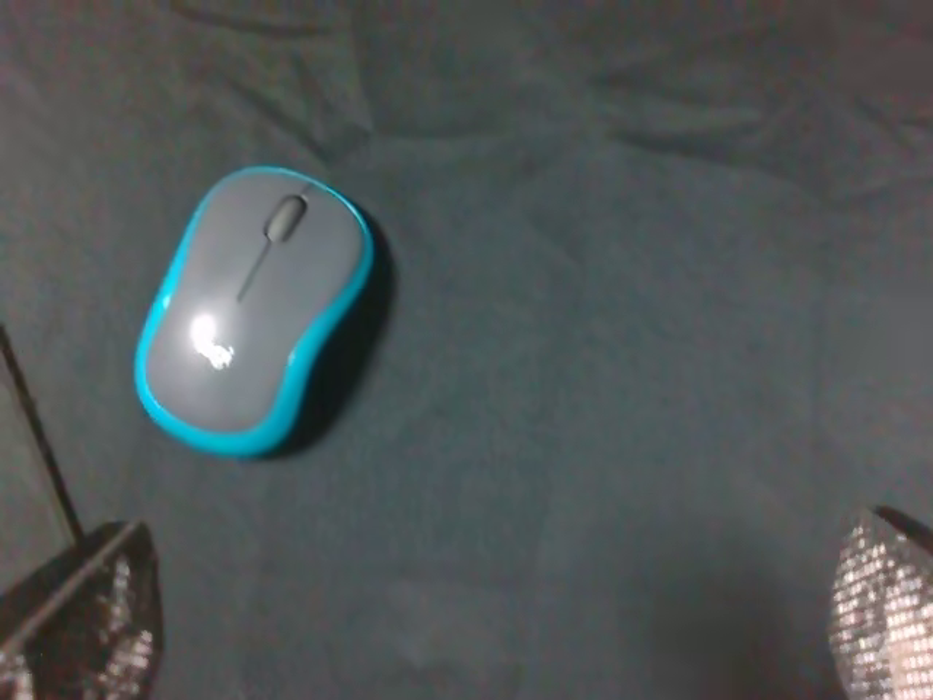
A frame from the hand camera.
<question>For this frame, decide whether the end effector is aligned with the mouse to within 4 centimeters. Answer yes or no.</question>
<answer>no</answer>
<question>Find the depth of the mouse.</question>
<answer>approximately 29 centimeters</answer>
